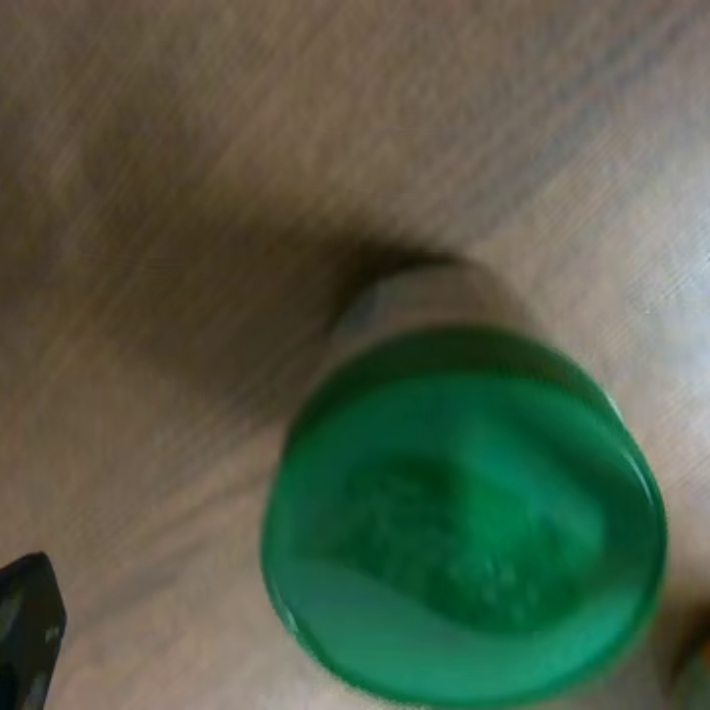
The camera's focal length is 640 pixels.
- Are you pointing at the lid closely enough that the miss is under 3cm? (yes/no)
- Yes
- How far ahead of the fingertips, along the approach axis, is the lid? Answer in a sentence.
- For the fingertips to be even with the lid, the arm must advance 0.6cm.
